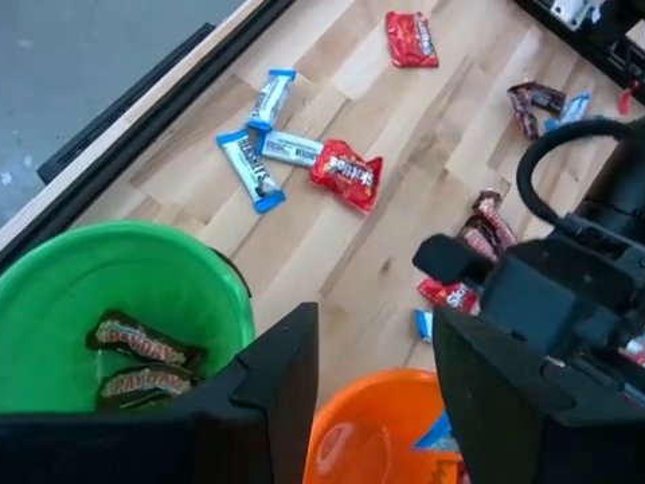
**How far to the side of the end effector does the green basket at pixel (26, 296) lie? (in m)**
0.213 to the left

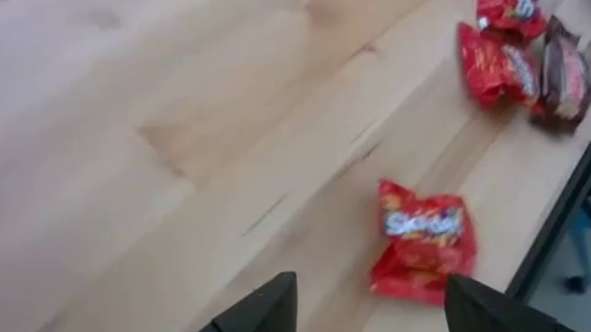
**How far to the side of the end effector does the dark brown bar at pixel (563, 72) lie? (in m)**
0.167 to the right

